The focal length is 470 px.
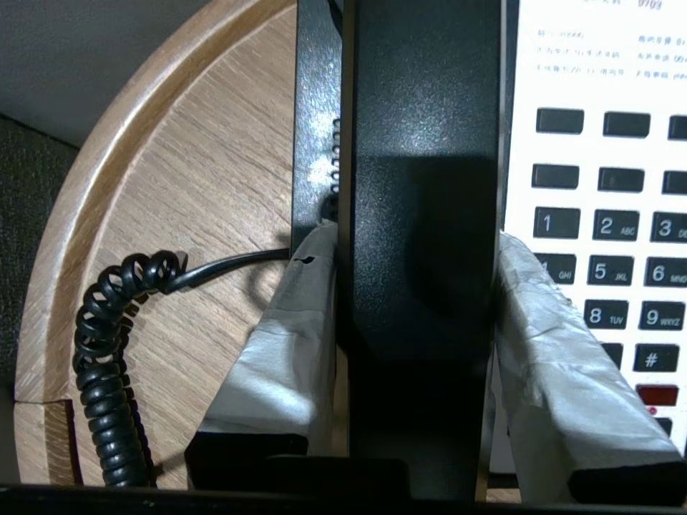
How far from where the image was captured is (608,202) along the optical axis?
15.0 cm

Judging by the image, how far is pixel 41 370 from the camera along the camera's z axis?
0.20 meters

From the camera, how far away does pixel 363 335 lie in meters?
0.11

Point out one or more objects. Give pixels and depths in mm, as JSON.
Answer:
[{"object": "keypad", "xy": [625, 269], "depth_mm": 152}]

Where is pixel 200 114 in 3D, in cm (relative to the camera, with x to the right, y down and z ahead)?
(-6.0, -6.1, 20.1)

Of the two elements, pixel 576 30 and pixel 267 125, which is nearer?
pixel 576 30

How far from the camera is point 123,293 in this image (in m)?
0.19

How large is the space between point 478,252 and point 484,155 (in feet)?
0.08

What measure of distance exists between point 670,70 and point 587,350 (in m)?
0.11

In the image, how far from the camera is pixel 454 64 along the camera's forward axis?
0.11 meters

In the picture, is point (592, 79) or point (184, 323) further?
point (184, 323)

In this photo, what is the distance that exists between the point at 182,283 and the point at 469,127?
0.449ft

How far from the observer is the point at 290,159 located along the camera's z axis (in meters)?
0.20

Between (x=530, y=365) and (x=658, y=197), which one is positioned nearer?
(x=530, y=365)

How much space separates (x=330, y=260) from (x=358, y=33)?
0.180ft

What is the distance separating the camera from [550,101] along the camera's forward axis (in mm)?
147

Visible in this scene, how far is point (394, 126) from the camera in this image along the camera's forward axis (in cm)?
11.0

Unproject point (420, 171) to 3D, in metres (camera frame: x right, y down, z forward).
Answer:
(0.019, -0.021, 0.110)
